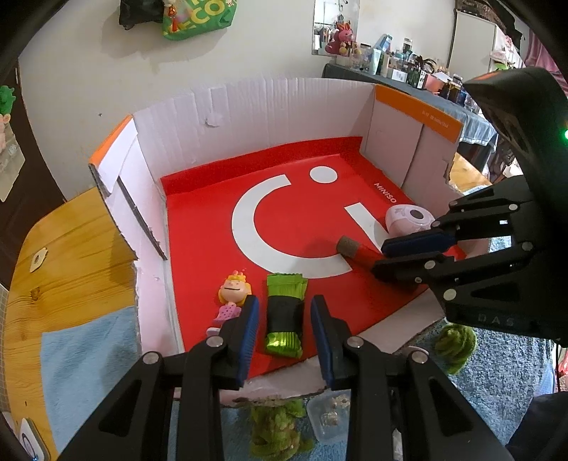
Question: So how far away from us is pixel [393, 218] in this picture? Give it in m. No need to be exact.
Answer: 0.17 metres

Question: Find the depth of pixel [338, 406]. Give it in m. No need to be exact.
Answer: 0.11 metres

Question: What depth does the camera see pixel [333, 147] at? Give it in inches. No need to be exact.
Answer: 10 inches

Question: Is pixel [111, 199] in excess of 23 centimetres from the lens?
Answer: No

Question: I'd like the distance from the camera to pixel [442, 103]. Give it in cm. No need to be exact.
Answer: 68 centimetres

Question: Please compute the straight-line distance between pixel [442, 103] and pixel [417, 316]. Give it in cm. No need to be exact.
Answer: 116 centimetres

